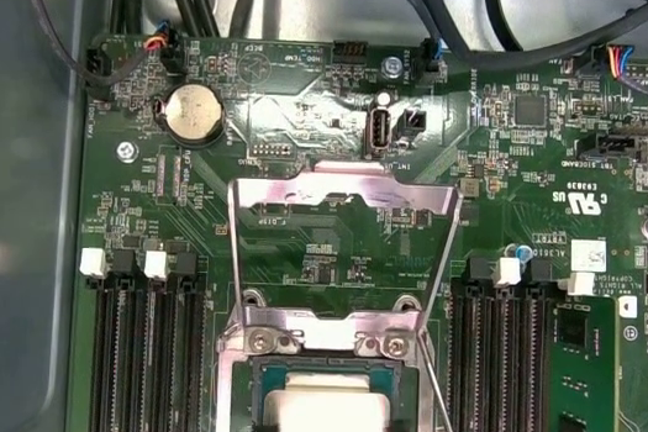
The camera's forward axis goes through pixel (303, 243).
(1) Roughly where is the square chip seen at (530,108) relative to the camera, in mm? Use x right, y up, z backward for the axes and give x, y, z.
Solution: [83, 50, -179]
